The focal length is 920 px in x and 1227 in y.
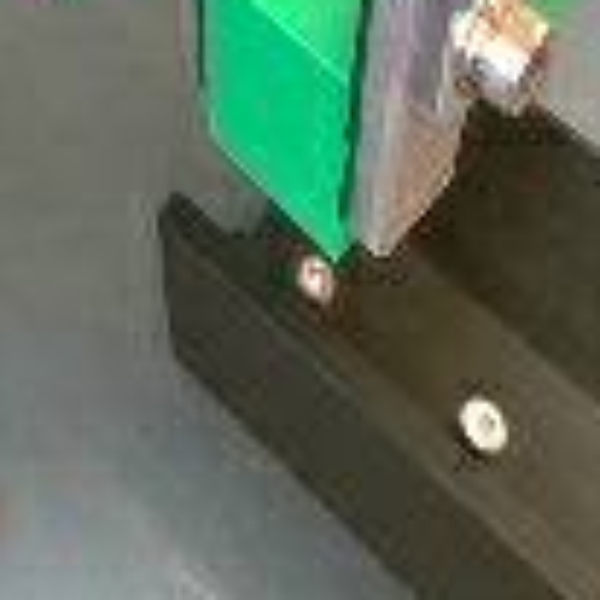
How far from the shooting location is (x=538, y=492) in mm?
222

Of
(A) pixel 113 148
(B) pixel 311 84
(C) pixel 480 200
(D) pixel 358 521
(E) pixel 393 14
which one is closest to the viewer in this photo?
(E) pixel 393 14

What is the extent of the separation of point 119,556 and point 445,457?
8.4 cm

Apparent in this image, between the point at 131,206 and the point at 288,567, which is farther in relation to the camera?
the point at 131,206

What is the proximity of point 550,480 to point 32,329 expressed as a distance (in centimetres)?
13.5

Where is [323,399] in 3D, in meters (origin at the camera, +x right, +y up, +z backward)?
(0.005, -0.016, -0.192)

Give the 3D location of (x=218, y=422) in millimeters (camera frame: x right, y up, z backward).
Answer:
(-21, -23, -232)

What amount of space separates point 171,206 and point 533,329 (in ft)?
0.320

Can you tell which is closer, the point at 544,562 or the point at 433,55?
the point at 433,55

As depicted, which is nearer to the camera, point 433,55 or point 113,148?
point 433,55

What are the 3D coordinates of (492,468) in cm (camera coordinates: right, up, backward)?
(4.6, -3.1, -22.4)

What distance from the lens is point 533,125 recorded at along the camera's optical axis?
229 mm

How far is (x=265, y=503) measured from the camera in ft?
0.737

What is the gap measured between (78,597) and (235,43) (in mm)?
113

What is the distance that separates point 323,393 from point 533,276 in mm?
72

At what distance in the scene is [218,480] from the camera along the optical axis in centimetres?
22.6

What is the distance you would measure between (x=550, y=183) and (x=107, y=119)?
127 millimetres

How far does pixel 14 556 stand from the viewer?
216 millimetres

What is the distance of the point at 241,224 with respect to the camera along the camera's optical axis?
25.7cm

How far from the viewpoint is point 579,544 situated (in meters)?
0.217

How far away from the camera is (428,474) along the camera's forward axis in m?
0.179

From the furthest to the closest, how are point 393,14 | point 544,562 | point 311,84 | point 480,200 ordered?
point 480,200 > point 544,562 > point 311,84 > point 393,14

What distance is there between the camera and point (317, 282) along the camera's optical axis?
0.238 metres
